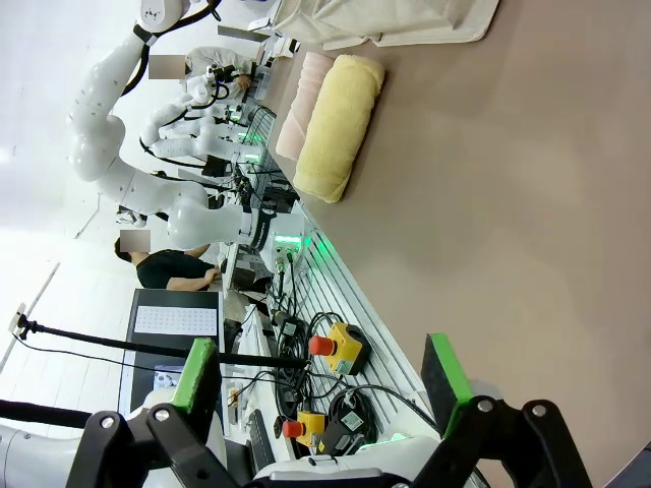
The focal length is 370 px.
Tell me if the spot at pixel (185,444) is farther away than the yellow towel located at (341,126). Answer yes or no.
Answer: No.
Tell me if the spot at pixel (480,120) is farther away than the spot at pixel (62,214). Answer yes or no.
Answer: No.
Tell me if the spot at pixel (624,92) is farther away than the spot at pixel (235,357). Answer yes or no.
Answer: No.
